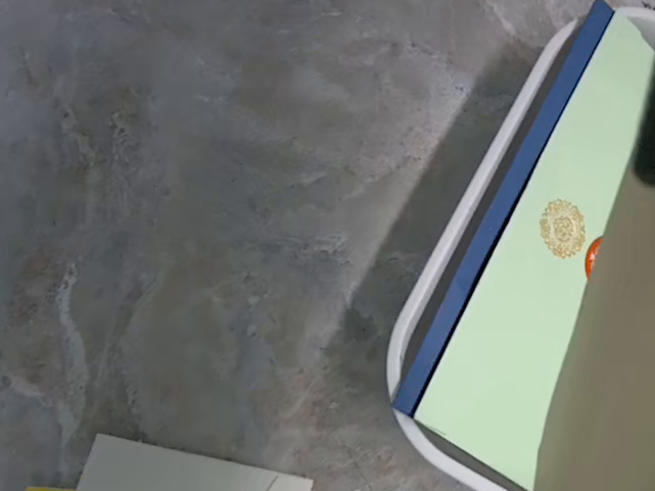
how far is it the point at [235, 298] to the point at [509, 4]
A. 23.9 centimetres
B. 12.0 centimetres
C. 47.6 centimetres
A

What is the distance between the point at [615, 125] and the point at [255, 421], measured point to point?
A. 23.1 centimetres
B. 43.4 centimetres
A

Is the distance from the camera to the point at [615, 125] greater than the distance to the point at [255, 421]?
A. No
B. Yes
A

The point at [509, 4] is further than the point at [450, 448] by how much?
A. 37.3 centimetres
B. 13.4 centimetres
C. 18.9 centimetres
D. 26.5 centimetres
B

